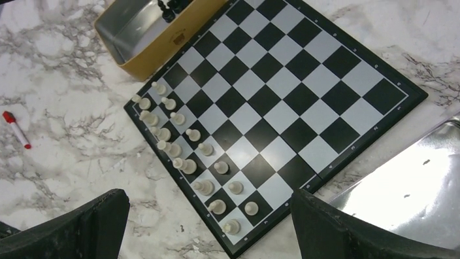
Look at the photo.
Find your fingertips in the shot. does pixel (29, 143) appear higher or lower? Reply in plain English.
In the shot, pixel (29, 143) appears higher than the fingertips.
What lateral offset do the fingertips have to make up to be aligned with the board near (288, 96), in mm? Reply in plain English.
The lateral shift required before the jaws line up with the board near (288, 96) is 93 mm to the right.
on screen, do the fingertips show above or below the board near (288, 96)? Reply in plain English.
In the photo, the fingertips are below the board near (288, 96).
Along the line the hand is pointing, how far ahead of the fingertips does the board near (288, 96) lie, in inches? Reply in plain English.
To be level with the board near (288, 96), the gripper must still advance 7.9 in.
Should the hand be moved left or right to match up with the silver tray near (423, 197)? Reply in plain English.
To center on the silver tray near (423, 197), the arm must translate right.
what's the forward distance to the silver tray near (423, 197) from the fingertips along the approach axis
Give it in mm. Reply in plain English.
Moving straight along its axis, the tool tip reaches the level of the silver tray near (423, 197) after 74 mm.
